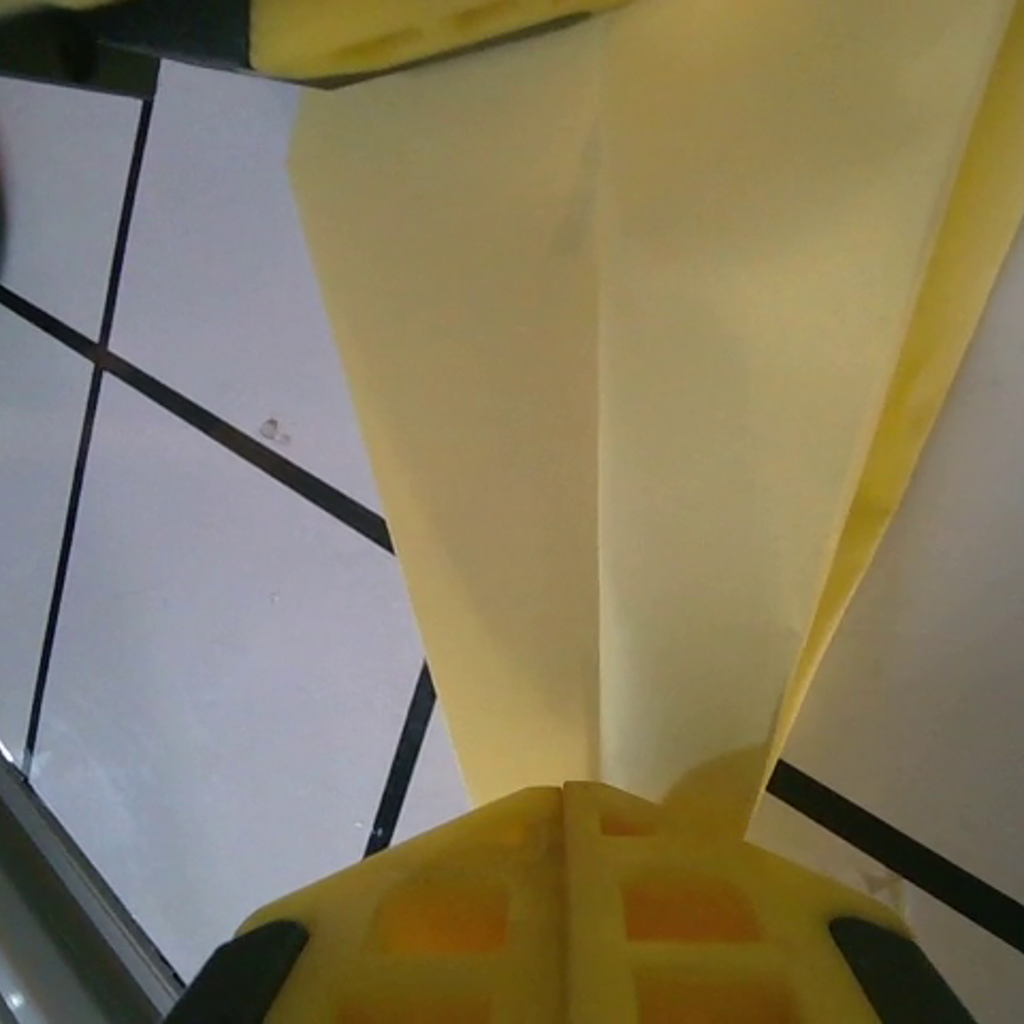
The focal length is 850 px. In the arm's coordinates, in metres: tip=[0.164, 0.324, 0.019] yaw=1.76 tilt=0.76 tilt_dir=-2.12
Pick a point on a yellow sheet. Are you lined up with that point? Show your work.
Yellow sheet: at (621, 246)
Spot straight below the gripper: (607, 808)
Gap right in the picture ~ 0.007 m
Gap up in the picture ~ 0.065 m
Picture right, in the arm's axes = (cos(yaw), sin(yaw)) = (cos(1.76), sin(1.76)) = (-0.188, 0.982)
Picture up, in the arm's axes = (-sin(yaw), cos(yaw)) = (-0.982, -0.188)
Move = gap right * picture right + gap up * picture up = 0.007 * (-0.188, 0.982) + 0.065 * (-0.982, -0.188) = (-0.065, -0.005) m
Target = tip + move = (0.164, 0.324) + (-0.065, -0.005) = (0.099, 0.319) m
Distance to move = sqrt((-0.065)**2 + (-0.005)**2) = 0.065 m
Lined up (within 0.02 m)? 0.065 >= 0.02, so no
